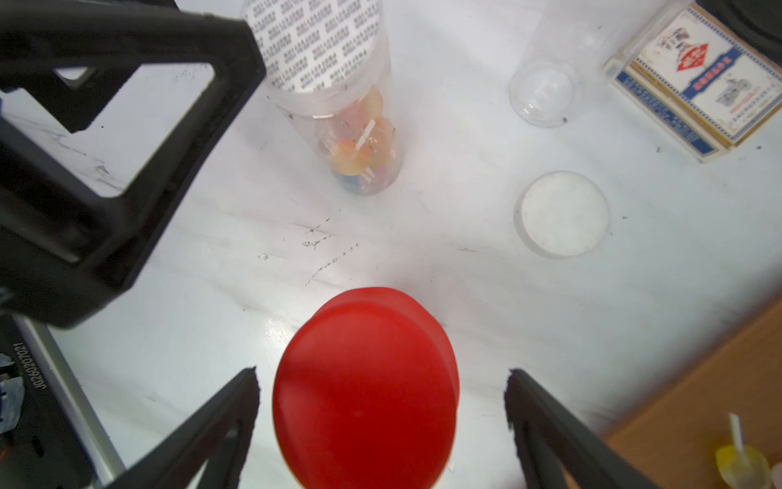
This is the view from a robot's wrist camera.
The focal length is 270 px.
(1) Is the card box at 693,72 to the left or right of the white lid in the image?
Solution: right
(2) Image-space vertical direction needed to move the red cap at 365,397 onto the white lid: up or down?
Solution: up
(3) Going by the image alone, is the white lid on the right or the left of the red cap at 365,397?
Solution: right
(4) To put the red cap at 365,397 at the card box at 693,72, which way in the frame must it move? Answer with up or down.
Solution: up
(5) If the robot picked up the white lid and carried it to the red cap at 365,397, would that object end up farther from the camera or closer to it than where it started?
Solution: closer
